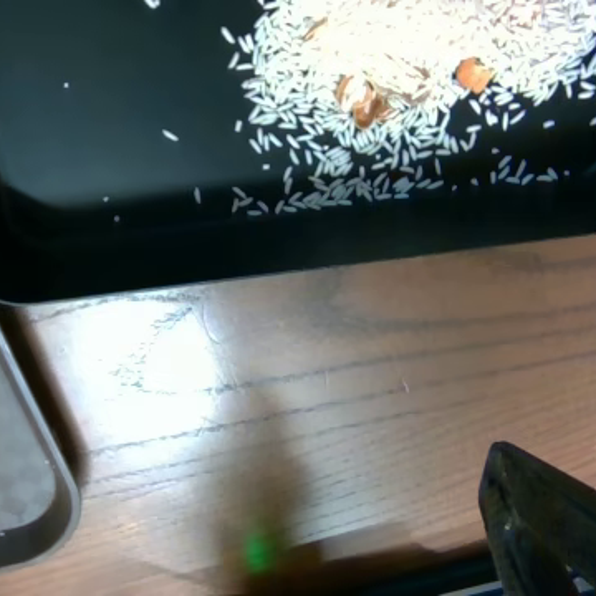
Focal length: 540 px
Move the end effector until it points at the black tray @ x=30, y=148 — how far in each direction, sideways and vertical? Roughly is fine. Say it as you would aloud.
Seventy-four millimetres to the left / thirty-seven millimetres up.
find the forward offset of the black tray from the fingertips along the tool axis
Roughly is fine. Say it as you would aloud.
One hundred forty-one millimetres.
